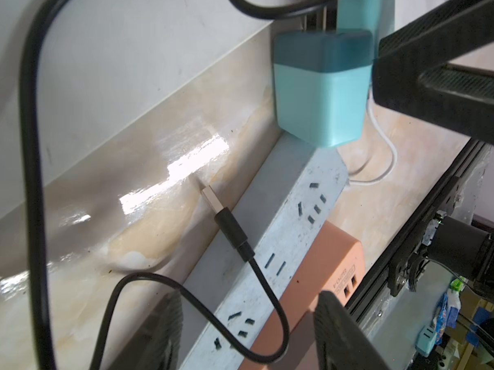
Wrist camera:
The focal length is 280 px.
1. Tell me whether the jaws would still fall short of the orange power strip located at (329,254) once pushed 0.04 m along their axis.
yep
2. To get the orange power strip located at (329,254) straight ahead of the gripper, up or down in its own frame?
down
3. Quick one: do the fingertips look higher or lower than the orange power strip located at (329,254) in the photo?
lower
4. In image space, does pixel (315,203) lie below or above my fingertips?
above
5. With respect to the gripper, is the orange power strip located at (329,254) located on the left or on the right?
right
